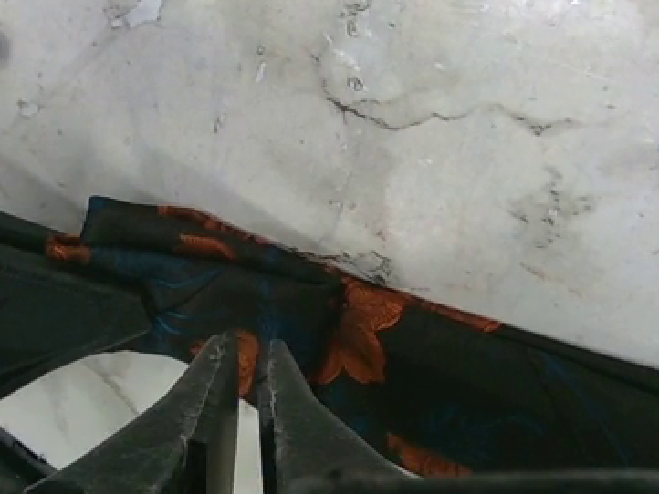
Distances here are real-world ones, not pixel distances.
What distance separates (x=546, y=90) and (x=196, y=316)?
0.092 m

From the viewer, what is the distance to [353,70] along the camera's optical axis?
164 mm

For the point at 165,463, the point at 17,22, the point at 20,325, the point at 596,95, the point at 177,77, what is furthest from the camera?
the point at 17,22

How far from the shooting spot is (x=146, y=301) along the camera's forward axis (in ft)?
0.564

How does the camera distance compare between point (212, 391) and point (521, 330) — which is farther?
point (521, 330)

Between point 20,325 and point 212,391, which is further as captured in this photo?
point 20,325

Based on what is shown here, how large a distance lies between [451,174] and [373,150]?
0.019 meters

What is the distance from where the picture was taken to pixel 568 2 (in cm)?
14.2

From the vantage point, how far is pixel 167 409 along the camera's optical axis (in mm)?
102

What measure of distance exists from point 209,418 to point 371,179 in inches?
3.01

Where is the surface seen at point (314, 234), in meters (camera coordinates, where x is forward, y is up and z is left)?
(0.175, 0.003, 0.004)

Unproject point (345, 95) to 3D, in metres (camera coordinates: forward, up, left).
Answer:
(0.166, 0.035, -0.003)

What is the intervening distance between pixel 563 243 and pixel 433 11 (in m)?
0.055

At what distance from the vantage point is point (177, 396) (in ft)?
0.353

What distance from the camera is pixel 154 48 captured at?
188 millimetres

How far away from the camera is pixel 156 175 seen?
0.639 feet

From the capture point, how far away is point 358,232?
0.170 metres

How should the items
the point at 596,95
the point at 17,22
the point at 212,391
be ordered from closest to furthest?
the point at 212,391 → the point at 596,95 → the point at 17,22

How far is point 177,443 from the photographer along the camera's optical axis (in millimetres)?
89

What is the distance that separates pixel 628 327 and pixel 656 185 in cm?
2.8

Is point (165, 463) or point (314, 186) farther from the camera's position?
point (314, 186)

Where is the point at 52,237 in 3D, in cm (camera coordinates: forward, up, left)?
(17.0, 0.2, 6.8)

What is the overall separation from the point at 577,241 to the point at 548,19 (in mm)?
44
